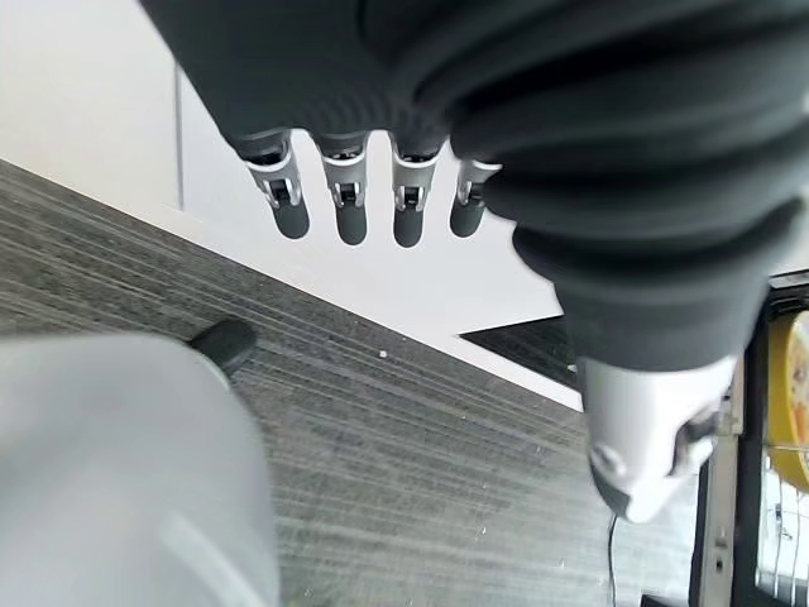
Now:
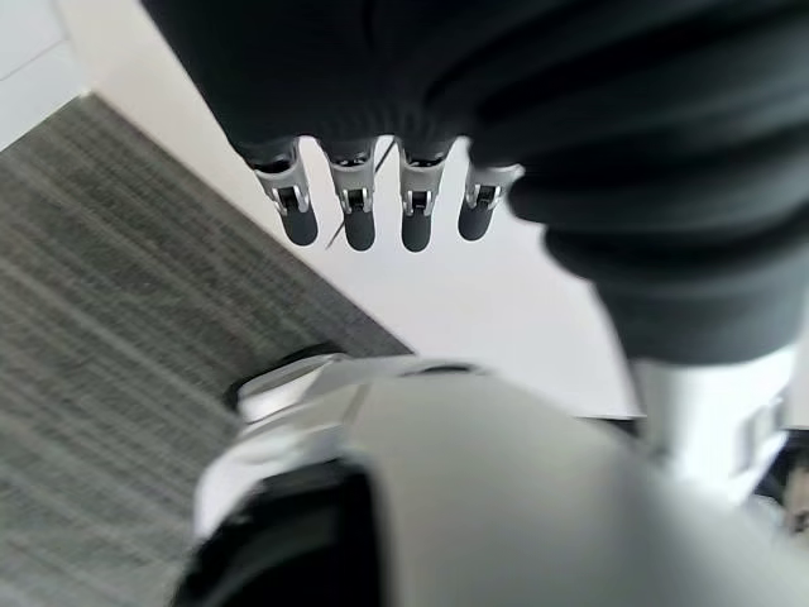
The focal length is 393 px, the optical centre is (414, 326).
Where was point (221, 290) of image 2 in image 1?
[64, 291]
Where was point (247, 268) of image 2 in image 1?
[89, 257]
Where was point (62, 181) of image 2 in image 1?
out of view
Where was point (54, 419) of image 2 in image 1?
out of view
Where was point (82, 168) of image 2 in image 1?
out of view
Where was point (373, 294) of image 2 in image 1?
[257, 251]
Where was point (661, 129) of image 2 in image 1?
on the gripper
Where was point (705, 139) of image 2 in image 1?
on the gripper
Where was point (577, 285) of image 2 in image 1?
hidden
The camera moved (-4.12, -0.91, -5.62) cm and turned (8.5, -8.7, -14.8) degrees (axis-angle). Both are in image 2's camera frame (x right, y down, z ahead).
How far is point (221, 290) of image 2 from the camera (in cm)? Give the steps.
In image 1: (64, 291)
Lens distortion: small
With the camera's turn undone = (64, 291) rotated by (-8.5, 8.7, 14.8) degrees = (173, 279)
Shift in x = 173 − 221 = -48 px
Pixels from centre = 173 − 414 = -241 px
Depth = (focal length × move right − pixels from centre × move ahead) / shift = (393 × (-4.12) − (-241) × (-5.62)) / (-48) = (-1619.16 − 1354.42) / (-48) = -2973.58 / (-48) = 61.9 cm
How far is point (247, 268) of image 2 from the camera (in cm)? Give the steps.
In image 1: (89, 257)
Lens distortion: small
With the camera's turn undone = (89, 257) rotated by (-8.5, 8.7, 14.8) degrees = (202, 256)
Shift in x = 202 − 247 = -45 px
Pixels from centre = 202 − 414 = -212 px
Depth = (focal length × move right − pixels from centre × move ahead) / shift = (393 × (-4.12) − (-212) × (-5.62)) / (-45) = (-1619.16 − 1191.44) / (-45) = -2810.6 / (-45) = 62.5 cm
